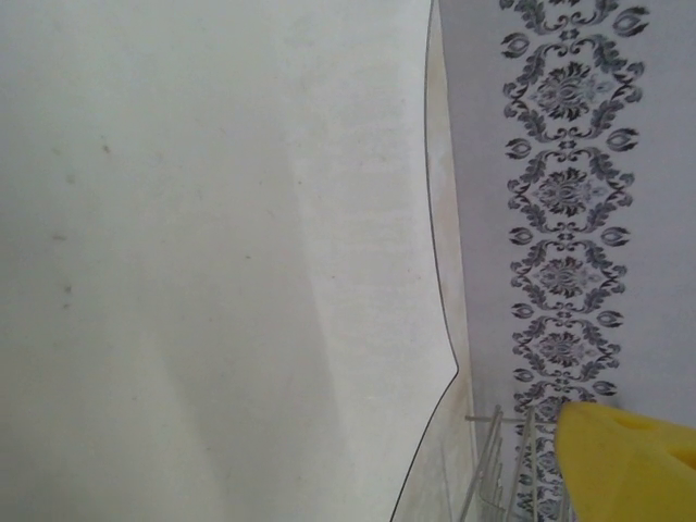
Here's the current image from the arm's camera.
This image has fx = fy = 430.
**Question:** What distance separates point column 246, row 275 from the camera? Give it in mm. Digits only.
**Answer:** 136

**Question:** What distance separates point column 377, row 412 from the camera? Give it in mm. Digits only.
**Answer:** 218

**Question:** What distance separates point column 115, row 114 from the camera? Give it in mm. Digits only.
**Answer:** 98

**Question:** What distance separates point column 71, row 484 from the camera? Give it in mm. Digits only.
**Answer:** 75

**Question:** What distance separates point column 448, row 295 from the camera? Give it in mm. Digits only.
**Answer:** 298

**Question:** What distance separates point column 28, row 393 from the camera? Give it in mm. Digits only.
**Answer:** 86

